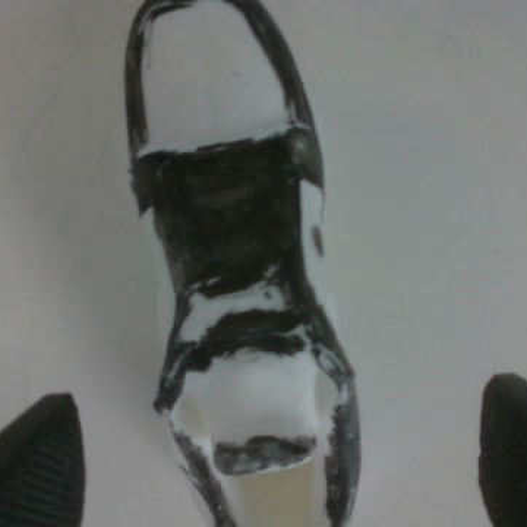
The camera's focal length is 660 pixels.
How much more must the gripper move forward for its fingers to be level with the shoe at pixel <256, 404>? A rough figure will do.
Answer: Around 1in
